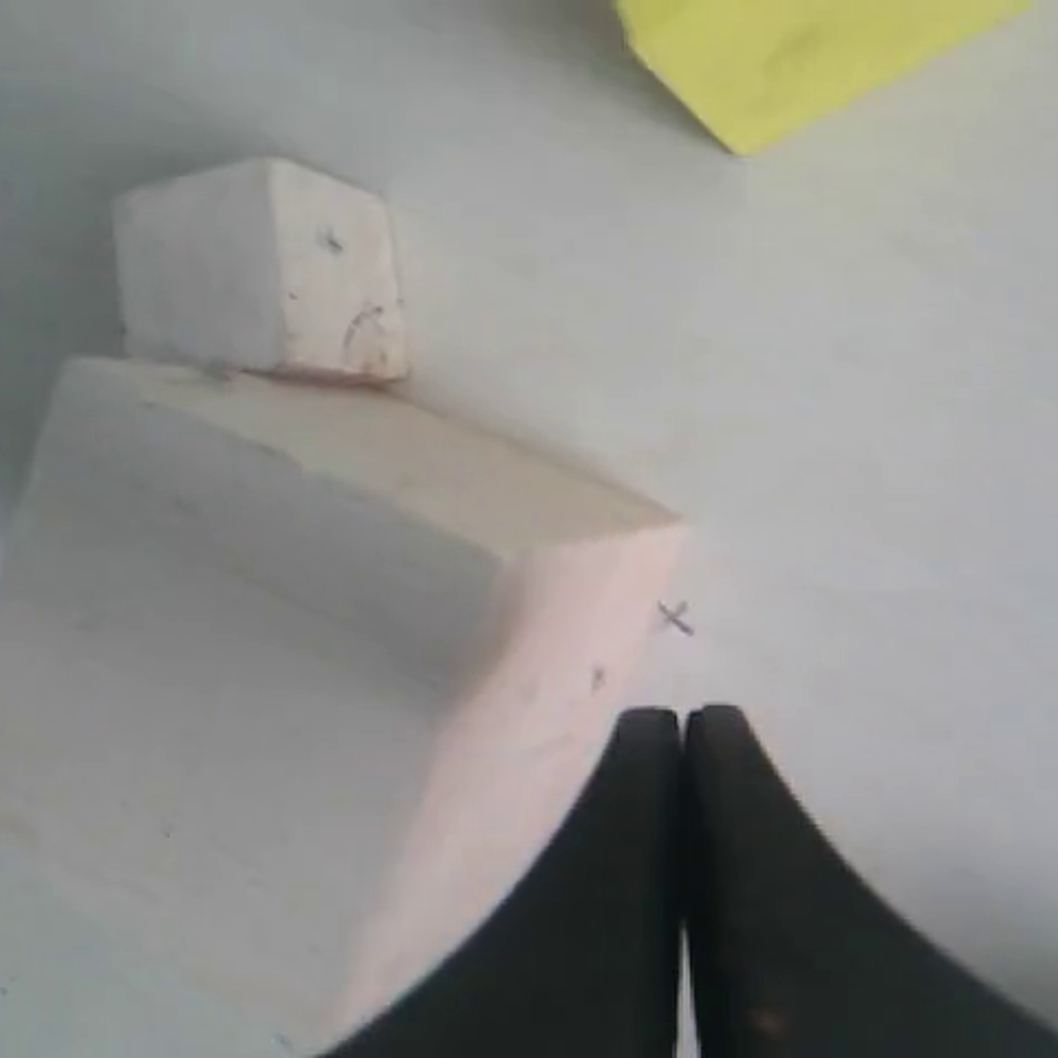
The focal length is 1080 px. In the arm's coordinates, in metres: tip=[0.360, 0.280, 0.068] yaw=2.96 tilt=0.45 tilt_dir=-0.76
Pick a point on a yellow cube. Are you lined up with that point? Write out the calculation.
Yellow cube: pixel (757, 67)
Spot straight below the gripper: (848, 620)
Offset right in the picture ≈ -0.011 m
Offset up in the picture ≈ 0.092 m
Picture right, in the arm's axes = (cos(yaw), sin(yaw)) = (cos(2.96), sin(2.96)) = (-0.984, 0.181)
Picture up, in the arm's axes = (-sin(yaw), cos(yaw)) = (-0.181, -0.984)
Move = offset right × picture right + offset up × picture up = -0.011 × (-0.984, 0.181) + 0.092 × (-0.181, -0.984) = (-0.006, -0.093) m
New position = tip + move = (0.360, 0.280) + (-0.006, -0.093) = (0.354, 0.187) m
Length of the move = √((-0.006)² + (-0.093)²) = 0.093 m
Lined up (within 0.02 m)? 0.093 ≥ 0.02, so no
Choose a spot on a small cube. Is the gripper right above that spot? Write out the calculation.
Small cube: pixel (254, 263)
Spot straight below the gripper: (848, 620)
Offset right in the picture ≈ -0.099 m
Offset up in the picture ≈ 0.063 m
Picture right, in the arm's axes = (cos(yaw), sin(yaw)) = (cos(2.96), sin(2.96)) = (-0.984, 0.181)
Picture up, in the arm's axes = (-sin(yaw), cos(yaw)) = (-0.181, -0.984)
Move = offset right × picture right + offset up × picture up = -0.099 × (-0.984, 0.181) + 0.063 × (-0.181, -0.984) = (0.086, -0.080) m
New position = tip + move = (0.360, 0.280) + (0.086, -0.080) = (0.446, 0.200) m
Length of the move = √(0.086² + (-0.080)²) = 0.117 m
Lined up (within 0.02 m)? 0.117 ≥ 0.02, so no
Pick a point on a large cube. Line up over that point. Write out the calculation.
Large cube: pixel (311, 644)
Spot straight below the gripper: (848, 620)
Offset right in the picture ≈ -0.056 m
Offset up in the picture ≈ 0.009 m, after correcting for the viewing angle (in raw pixels, the point is below the landing spot)
Picture right, in the arm's axes = (cos(yaw), sin(yaw)) = (cos(2.96), sin(2.96)) = (-0.984, 0.181)
Picture up, in the arm's axes = (-sin(yaw), cos(yaw)) = (-0.181, -0.984)
Move = offset right × picture right + offset up × picture up = -0.056 × (-0.984, 0.181) + 0.009 × (-0.181, -0.984) = (0.053, -0.019) m
New position = tip + move = (0.360, 0.280) + (0.053, -0.019) = (0.413, 0.261) m
Length of the move = √(0.053² + (-0.019)²) = 0.056 m
Lined up before moving (within 0.02 m)? 0.056 ≥ 0.02, so no
